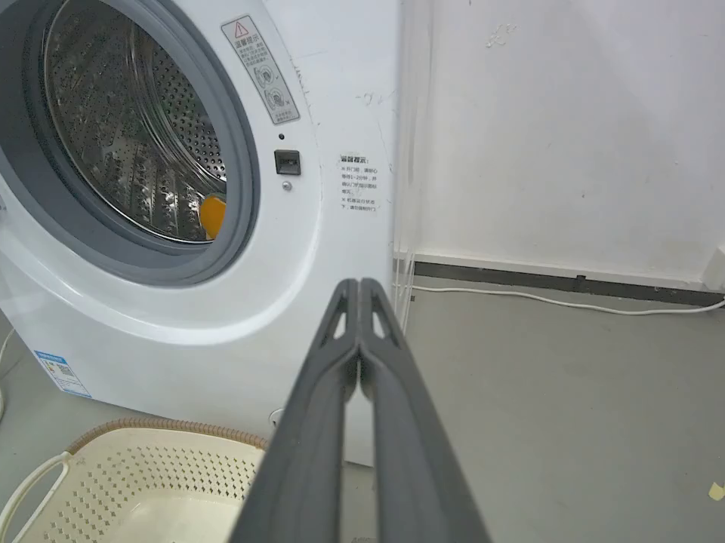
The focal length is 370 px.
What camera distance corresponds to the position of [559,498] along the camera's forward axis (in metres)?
0.546

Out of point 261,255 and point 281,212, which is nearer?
point 281,212

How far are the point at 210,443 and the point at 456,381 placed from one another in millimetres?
450

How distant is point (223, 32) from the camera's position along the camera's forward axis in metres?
0.274

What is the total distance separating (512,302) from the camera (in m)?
0.893

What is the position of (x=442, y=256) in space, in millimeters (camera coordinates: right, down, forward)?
(199, -41, 929)

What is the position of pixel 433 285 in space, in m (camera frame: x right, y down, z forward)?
(0.177, 0.033, 0.944)

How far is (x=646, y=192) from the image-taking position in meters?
0.761

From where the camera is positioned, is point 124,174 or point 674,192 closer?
point 124,174

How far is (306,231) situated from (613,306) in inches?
32.47

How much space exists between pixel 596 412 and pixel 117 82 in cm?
93.3

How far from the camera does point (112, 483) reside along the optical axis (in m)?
0.492

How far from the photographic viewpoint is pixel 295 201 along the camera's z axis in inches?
13.50

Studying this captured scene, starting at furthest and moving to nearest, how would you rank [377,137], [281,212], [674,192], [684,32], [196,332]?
[674,192], [684,32], [196,332], [281,212], [377,137]

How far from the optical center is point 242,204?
1.170 ft

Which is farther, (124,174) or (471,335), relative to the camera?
(471,335)

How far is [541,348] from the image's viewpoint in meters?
0.779

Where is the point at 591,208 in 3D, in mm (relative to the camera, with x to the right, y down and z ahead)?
(491, -137, 799)

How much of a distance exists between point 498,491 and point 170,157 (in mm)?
741

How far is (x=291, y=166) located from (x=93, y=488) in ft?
1.663

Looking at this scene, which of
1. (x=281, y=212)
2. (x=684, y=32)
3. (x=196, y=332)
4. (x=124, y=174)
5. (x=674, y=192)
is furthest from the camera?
(x=674, y=192)

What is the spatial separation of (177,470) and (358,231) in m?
0.457

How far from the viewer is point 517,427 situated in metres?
0.637
